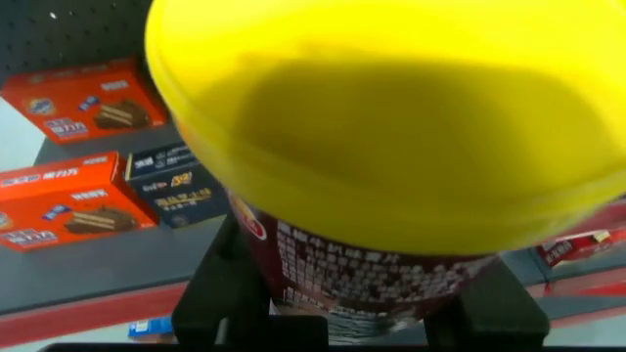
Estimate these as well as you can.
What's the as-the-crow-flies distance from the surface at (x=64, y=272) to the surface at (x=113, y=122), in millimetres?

215

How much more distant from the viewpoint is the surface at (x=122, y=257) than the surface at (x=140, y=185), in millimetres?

65

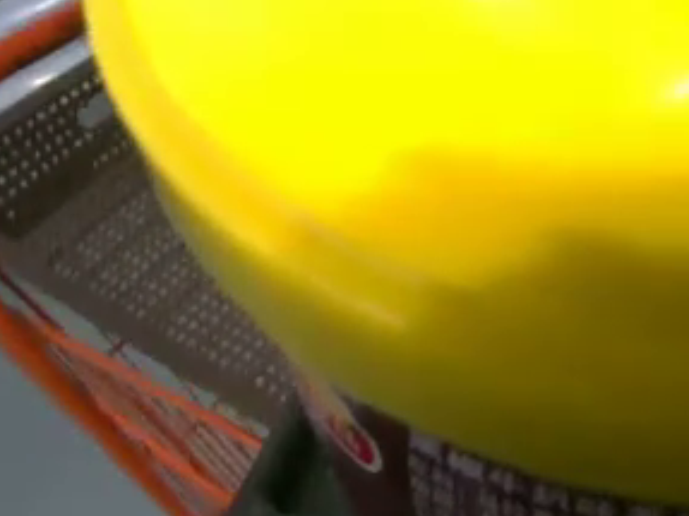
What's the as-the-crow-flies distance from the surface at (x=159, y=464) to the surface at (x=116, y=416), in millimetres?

50

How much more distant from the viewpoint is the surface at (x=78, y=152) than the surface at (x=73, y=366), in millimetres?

143

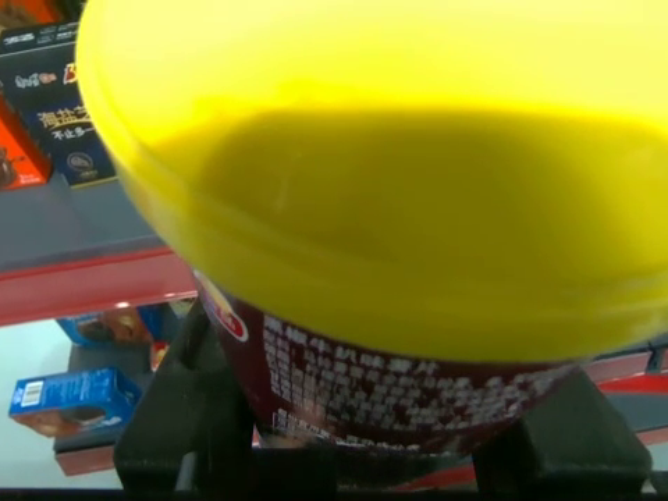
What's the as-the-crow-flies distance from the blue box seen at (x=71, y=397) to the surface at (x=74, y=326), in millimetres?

122

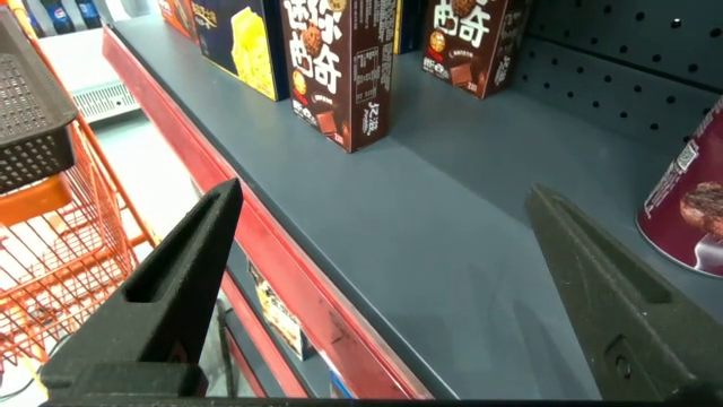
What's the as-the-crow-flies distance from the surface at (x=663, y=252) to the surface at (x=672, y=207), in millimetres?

32

